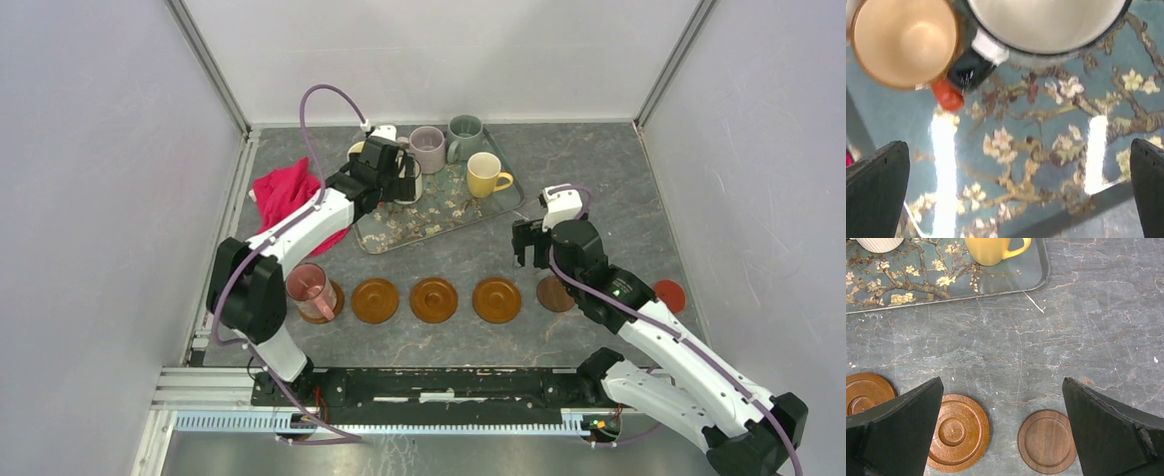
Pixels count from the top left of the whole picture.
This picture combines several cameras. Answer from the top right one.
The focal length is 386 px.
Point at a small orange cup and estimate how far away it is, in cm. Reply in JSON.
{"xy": [905, 33], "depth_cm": 26.7}
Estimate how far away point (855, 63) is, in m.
0.278
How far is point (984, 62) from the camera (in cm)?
19.8
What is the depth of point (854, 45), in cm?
22.3
